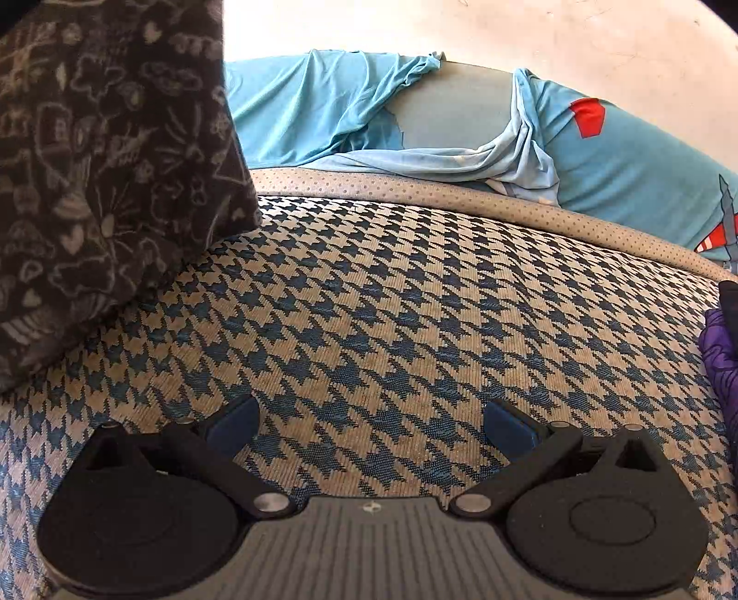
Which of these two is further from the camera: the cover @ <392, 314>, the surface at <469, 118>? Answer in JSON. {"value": "surface at <469, 118>"}
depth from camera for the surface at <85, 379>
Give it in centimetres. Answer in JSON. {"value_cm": 14.3}
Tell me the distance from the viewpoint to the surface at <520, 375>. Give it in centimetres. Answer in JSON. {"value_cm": 16.7}
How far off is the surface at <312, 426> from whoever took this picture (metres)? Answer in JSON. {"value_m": 0.144}
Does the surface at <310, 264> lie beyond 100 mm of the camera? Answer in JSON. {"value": true}
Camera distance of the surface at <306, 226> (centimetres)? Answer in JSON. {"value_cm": 27.7}
